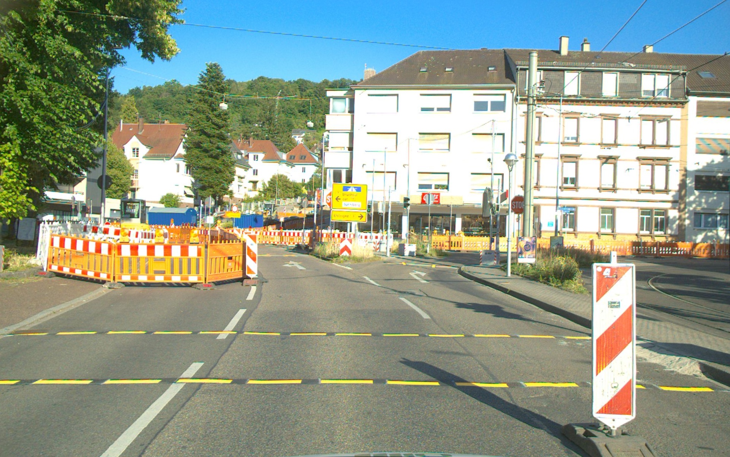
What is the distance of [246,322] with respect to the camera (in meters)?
9.77

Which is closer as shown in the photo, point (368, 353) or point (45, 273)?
point (368, 353)

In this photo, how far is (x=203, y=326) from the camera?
935 centimetres

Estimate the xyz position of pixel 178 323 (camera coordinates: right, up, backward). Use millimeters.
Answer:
(-3047, -1482, -9722)

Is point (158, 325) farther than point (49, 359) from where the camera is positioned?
Yes

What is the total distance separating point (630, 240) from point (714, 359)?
121ft

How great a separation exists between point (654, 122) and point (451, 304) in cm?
4171

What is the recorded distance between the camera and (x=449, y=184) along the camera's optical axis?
4869 cm

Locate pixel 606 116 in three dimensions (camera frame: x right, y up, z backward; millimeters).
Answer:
(18282, 8013, -47745)

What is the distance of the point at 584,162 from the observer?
47748 millimetres

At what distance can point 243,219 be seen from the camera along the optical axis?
5785 centimetres

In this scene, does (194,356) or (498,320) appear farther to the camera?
(498,320)

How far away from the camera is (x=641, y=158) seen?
47.6 meters

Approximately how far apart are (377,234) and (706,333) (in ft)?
120

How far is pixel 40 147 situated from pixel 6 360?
11.1m

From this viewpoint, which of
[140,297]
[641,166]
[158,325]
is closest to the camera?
[158,325]

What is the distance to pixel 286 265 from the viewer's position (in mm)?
23820

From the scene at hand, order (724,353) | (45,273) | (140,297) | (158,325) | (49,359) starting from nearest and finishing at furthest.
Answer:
(49,359)
(724,353)
(158,325)
(140,297)
(45,273)

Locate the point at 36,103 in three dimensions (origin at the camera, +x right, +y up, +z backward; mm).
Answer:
(-9043, 3118, -16599)

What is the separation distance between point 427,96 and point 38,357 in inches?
1745

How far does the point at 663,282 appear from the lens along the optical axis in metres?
20.9

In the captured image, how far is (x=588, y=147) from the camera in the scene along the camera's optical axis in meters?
47.7

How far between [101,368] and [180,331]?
7.09 feet
